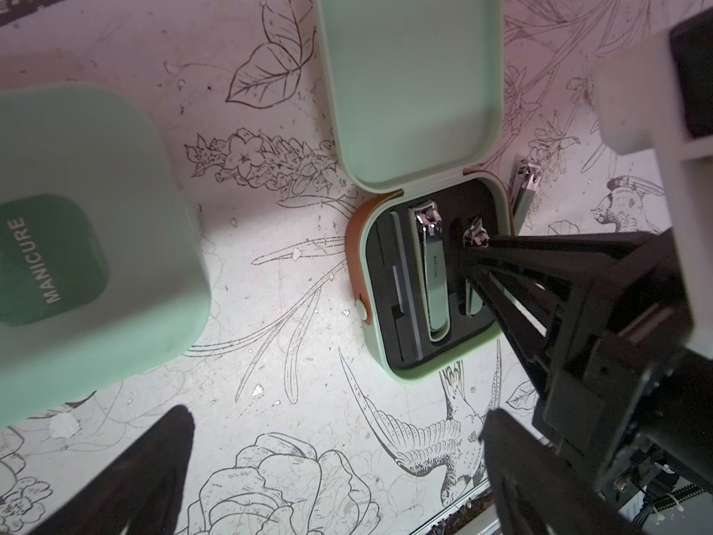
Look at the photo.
Q1. Which way is the darker green matt label, left or right of the gripper jaws?
(1) right
(2) left
A1. (2) left

Q2. left or right of the gripper, the table cover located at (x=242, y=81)?
(1) right
(2) left
A2. (2) left

Q3. Find the depth of the darker green matt label.
(1) 11.8 centimeters
(2) 24.0 centimeters
(3) 5.8 centimeters
(4) 48.9 centimeters
A3. (1) 11.8 centimeters

Q4. by how far is the darker green matt label above or below the gripper axis in the wrist cam image
(1) down 3.0 centimeters
(2) up 3.0 centimeters
A4. (2) up 3.0 centimeters

Q5. Along the approach direction, how far must the gripper still advance to reach the table cover?
(1) 33.1 centimeters
(2) 11.4 centimeters
(3) 19.4 centimeters
A5. (2) 11.4 centimeters

Q6. Lateral shift needed to align the end effector with the closed case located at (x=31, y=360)?
(1) right 11.5 centimeters
(2) left 11.5 centimeters
A6. (2) left 11.5 centimeters

